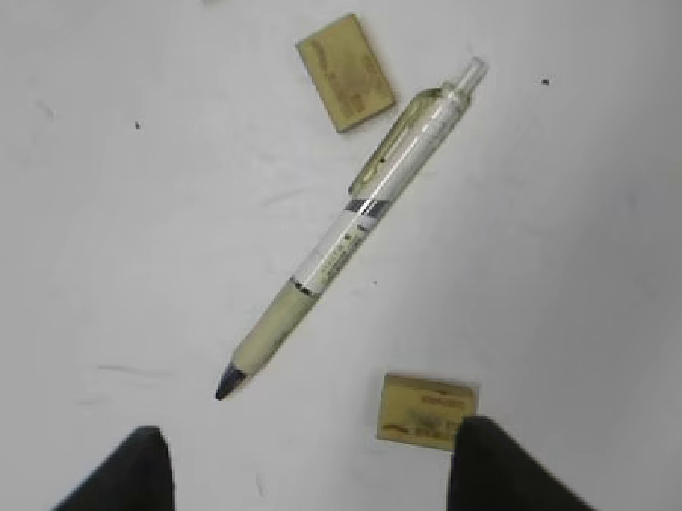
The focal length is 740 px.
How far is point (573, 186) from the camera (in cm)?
24.4
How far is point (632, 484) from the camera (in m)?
0.264
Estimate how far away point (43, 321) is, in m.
0.277
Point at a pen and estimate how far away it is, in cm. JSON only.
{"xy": [434, 111], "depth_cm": 24.2}
